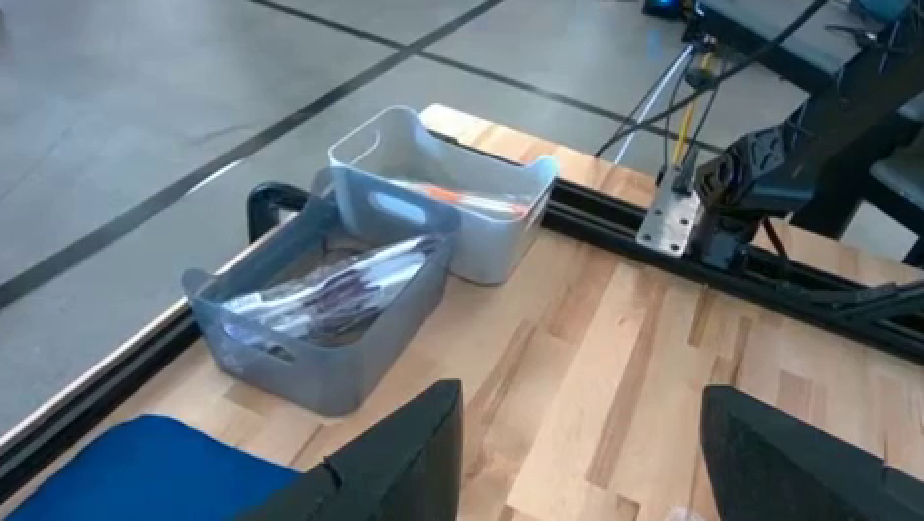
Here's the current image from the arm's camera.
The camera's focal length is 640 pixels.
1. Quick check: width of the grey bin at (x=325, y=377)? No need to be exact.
9 in
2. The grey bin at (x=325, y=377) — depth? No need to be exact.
17 in
